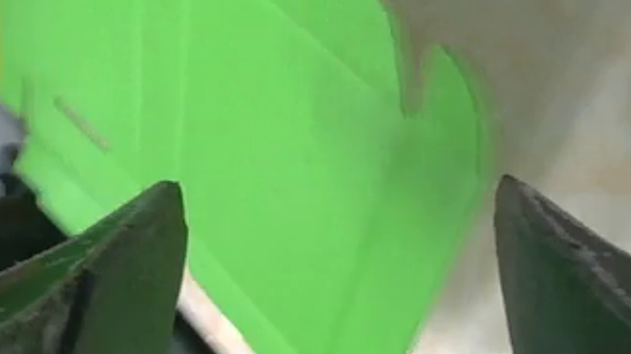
<question>What depth does the camera see the green sheet near <187, 72> at? Tell me briefly.</question>
<answer>22.3 centimetres or so.</answer>
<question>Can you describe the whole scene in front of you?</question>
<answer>A bright green, flat-looking item with creases and a notch in its edge fills much of the view. Two dark gripper fingers reach in from the lower left and lower right. Behind it is a blurry pale brownish surface, with some dark shapes at the left edge.</answer>
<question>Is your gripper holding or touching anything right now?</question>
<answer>The green item lies between the open fingers, but it doesn't look gripped, and I can't tell for sure whether either finger is touching it.</answer>
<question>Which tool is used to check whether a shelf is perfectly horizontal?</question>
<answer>A spirit level</answer>
<question>Determine the left-right offset of the green sheet near <187, 72> from the fingertips. Tell me briefly.</question>
<answer>4.7 centimetres left, roughly.</answer>
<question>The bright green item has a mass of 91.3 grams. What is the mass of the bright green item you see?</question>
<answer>The green item has a mass of 91.3 grams.</answer>
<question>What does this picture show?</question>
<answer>It shows a close, blurry view of a creased bright green item between two dark gripper fingers, over a pale surface.</answer>
